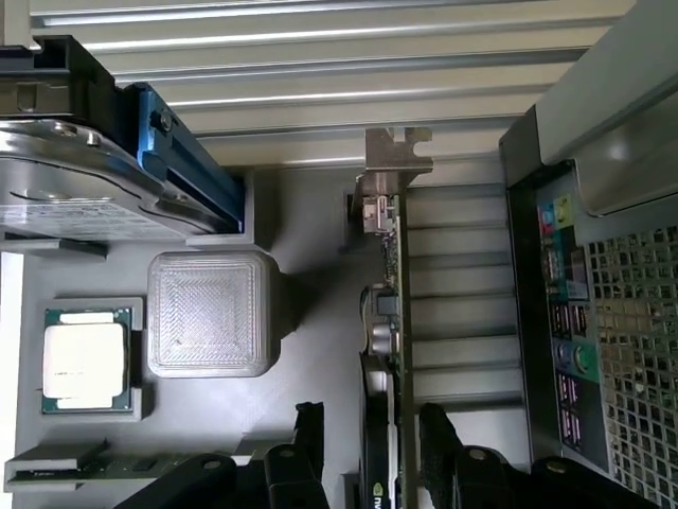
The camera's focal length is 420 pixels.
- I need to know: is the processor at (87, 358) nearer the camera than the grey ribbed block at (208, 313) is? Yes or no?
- no
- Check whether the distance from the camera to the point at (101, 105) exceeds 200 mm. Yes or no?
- no
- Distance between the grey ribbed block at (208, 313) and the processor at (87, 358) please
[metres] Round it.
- My estimate is 0.16 m.
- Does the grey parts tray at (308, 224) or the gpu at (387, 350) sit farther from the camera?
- The grey parts tray, by depth.
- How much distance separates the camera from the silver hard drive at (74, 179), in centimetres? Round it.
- Somewhere near 11 cm.
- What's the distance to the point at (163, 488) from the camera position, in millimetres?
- Looks like 83 mm.
